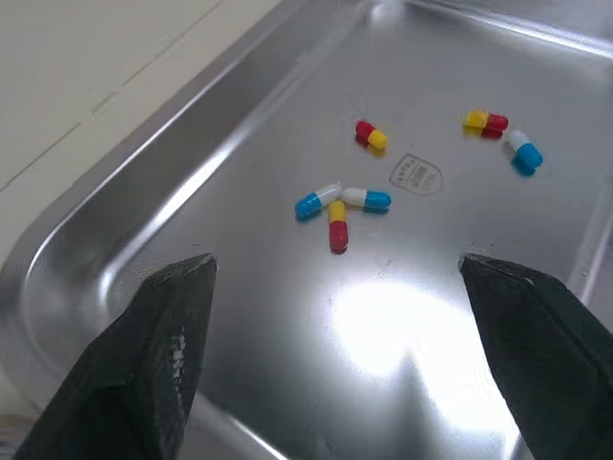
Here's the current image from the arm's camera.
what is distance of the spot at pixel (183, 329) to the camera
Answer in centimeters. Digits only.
7.3

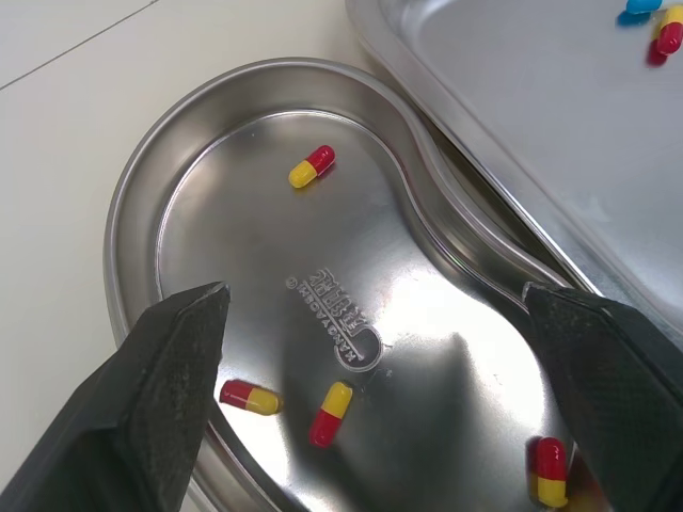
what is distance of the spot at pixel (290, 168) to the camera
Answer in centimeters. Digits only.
16.5

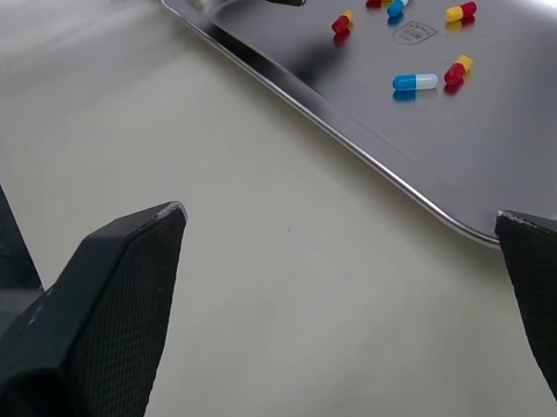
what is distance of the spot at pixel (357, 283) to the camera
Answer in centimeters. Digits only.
16.2

